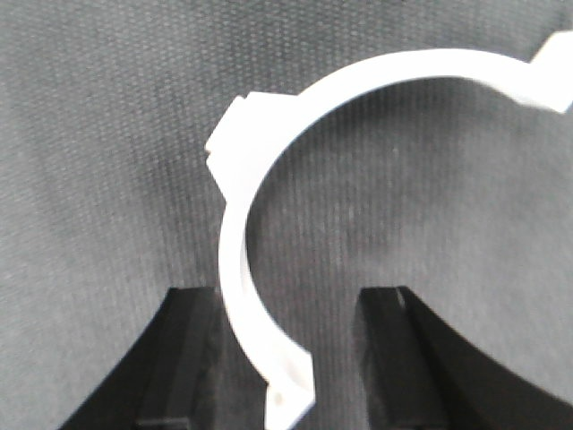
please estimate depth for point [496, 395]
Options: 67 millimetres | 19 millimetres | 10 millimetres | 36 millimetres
67 millimetres
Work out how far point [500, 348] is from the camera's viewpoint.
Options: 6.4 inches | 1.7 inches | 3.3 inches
6.4 inches
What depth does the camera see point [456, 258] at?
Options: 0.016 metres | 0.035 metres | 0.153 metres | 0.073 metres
0.153 metres
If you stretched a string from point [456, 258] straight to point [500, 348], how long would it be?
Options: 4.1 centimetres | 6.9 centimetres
4.1 centimetres
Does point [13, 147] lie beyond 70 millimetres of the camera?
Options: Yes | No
Yes
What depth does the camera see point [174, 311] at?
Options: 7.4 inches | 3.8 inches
3.8 inches
